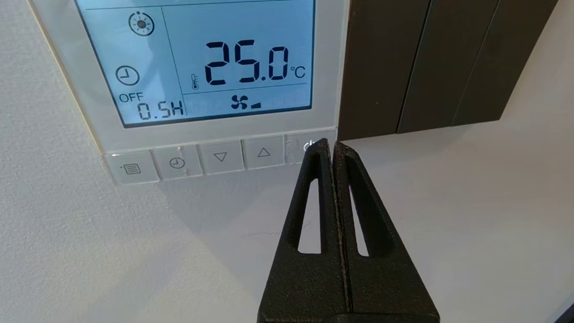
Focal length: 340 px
Question: The surface at (x=169, y=140) is it farther from camera than the surface at (x=241, y=266)? Reply YES or NO.
Answer: NO

Question: From where the camera stands, is the surface at (x=328, y=62) or the surface at (x=37, y=259) closer?
Answer: The surface at (x=328, y=62)

Question: Compute the depth of the dark grey three-rocker switch plate seen at (x=439, y=48) in camera coordinates. Use cm. No need to be exact.
Answer: 12cm

Question: Measured from the camera, is the surface at (x=550, y=165) farther than the surface at (x=496, y=26)? Reply YES or NO.
Answer: YES

Question: depth from camera for the surface at (x=156, y=127)
Use cm. No need to be exact.
Answer: 11cm

Question: How far is it from the surface at (x=328, y=62) over to the dark grey three-rocker switch plate seen at (x=439, y=48)? Use cm. No need to be exact.
Answer: 4cm

